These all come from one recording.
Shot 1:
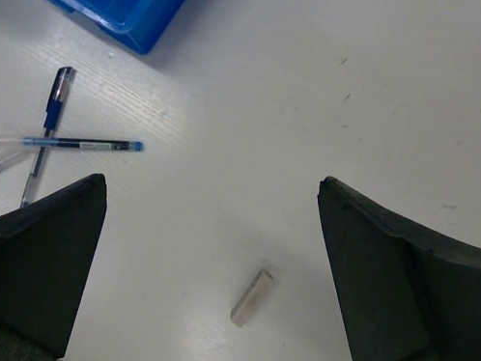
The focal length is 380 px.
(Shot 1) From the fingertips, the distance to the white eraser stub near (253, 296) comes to 25.4 cm.
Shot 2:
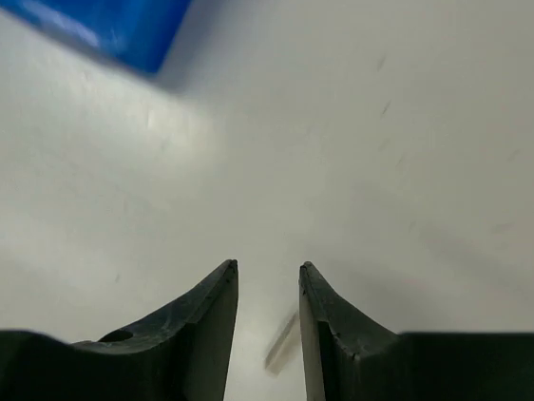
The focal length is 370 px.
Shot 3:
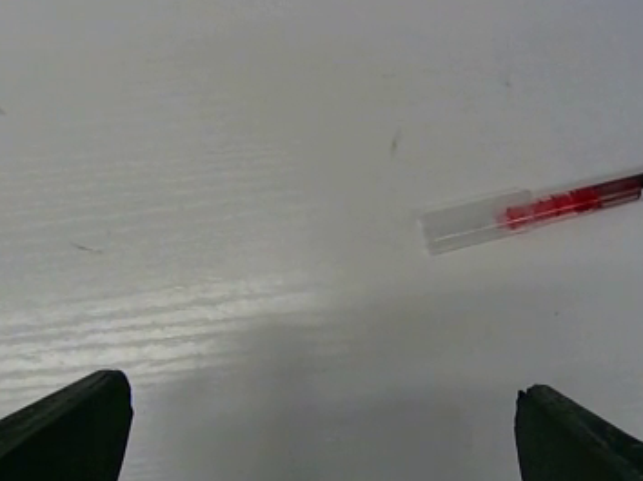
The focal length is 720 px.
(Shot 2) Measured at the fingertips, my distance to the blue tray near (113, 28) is 19.2 cm.
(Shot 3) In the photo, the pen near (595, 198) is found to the right of the gripper.
